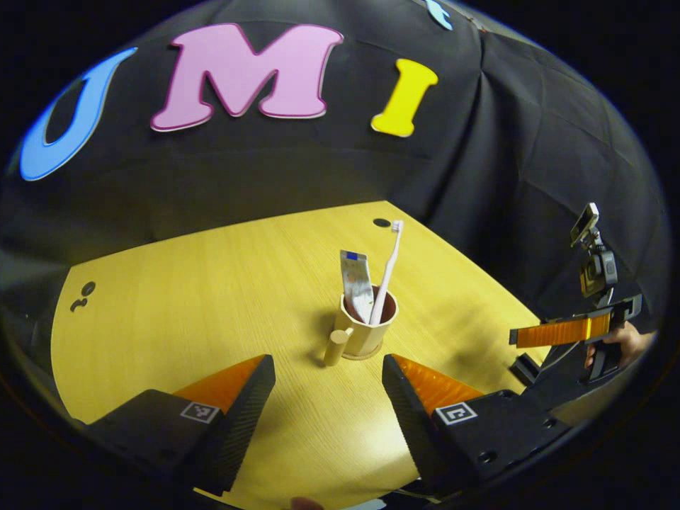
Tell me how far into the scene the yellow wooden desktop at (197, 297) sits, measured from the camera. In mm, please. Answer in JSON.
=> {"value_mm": 378}
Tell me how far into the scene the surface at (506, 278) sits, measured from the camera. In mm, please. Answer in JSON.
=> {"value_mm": 754}
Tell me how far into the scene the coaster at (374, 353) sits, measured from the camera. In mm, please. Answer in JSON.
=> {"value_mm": 354}
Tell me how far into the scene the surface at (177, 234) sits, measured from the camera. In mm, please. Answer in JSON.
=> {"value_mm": 478}
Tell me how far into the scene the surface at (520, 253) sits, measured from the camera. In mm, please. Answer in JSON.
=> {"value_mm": 686}
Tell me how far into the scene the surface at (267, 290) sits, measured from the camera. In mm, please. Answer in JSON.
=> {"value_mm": 430}
